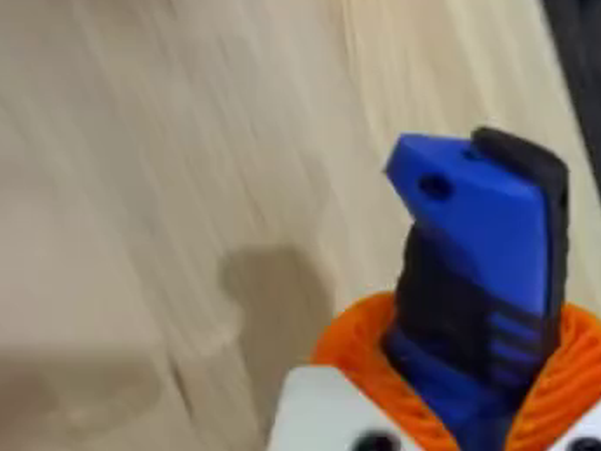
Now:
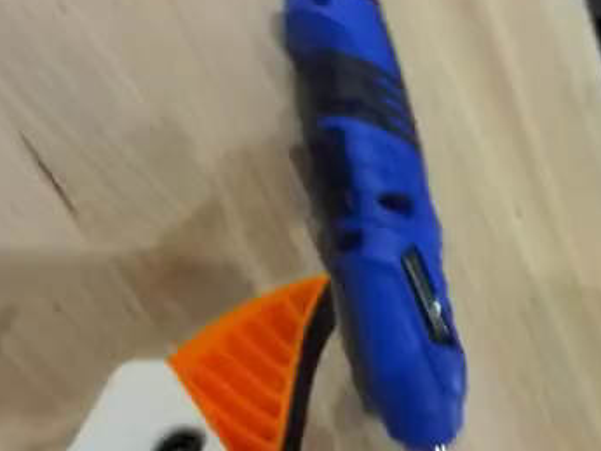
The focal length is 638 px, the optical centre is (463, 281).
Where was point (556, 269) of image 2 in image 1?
hidden
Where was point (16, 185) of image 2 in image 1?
[151, 307]
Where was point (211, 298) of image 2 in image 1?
[254, 371]
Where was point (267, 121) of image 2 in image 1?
[285, 264]
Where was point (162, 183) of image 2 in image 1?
[227, 303]
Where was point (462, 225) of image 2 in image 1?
hidden
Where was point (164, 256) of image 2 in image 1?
[227, 345]
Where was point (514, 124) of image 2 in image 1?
hidden
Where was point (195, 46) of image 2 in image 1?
[245, 226]
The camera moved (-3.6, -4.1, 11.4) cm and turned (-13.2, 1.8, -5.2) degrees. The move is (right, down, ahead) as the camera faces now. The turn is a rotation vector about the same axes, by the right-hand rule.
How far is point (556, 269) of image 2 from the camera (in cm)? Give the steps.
Same point in image 1: hidden, so can't triangulate
Depth ≈ 28.1 cm
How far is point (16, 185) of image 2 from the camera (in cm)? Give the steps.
Same point in image 1: (151, 307)
Lens distortion: small
With the camera's turn undone = (151, 307) rotated by (13.2, -1.8, 5.2) degrees = (124, 127)
Parallax in x = 124 − 16 = 108 px
Pixels from centre = 124 − 463 = -339 px
Depth = (focal length × move right − pixels from centre × move ahead) / parallax = (638 × (-3.6) − (-339) × 11.4) / 108 = (-2296.8 − (-3864.6)) / 108 = 1567.8 / 108 = 14.5 cm
